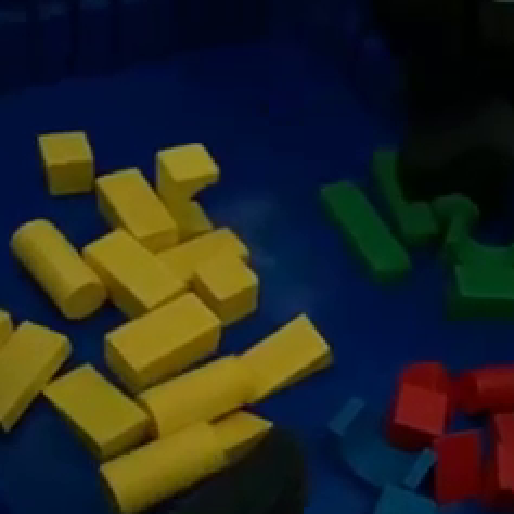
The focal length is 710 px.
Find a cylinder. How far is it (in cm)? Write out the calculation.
Pixel: (46, 254)
Edges: (24, 226), (92, 310)
Span in the image = sqrt((92 - 24)^2 + (310 - 226)^2) = 108 px
True span ≈ 6.7 cm
Distance from the camera = focal length * true span / span in the image = 710 * 6.7 / 108 = 44.0 cm
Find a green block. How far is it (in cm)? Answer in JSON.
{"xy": [374, 243], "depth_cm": 49.9}
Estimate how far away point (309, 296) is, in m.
0.478
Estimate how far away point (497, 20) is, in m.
0.360
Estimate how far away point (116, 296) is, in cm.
43.0
